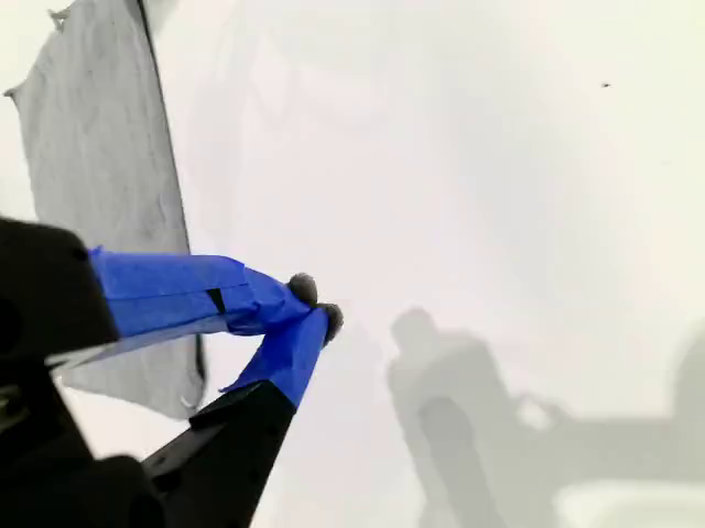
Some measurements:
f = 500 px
additional distance the surface at (409, 252) beyond the surface at (619, 273) - 51 mm
line length the surface at (535, 285) to the surface at (409, 252) - 49 mm
the surface at (451, 277) range from camera - 171 mm
distance from camera to the surface at (587, 173) - 136 mm
